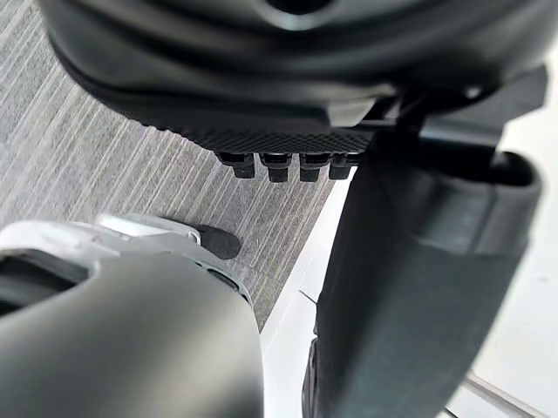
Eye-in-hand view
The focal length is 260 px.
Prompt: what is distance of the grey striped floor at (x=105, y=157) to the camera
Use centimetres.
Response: Approx. 56.6 centimetres

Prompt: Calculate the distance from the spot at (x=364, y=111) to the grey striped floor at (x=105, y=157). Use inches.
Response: Approx. 26.3 inches

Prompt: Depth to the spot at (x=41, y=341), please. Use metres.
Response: Approx. 0.066 metres

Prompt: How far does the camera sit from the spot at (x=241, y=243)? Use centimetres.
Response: Approx. 63.6 centimetres

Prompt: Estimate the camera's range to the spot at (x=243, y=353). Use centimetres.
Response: Approx. 8.5 centimetres

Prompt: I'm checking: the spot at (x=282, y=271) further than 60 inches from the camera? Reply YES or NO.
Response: NO

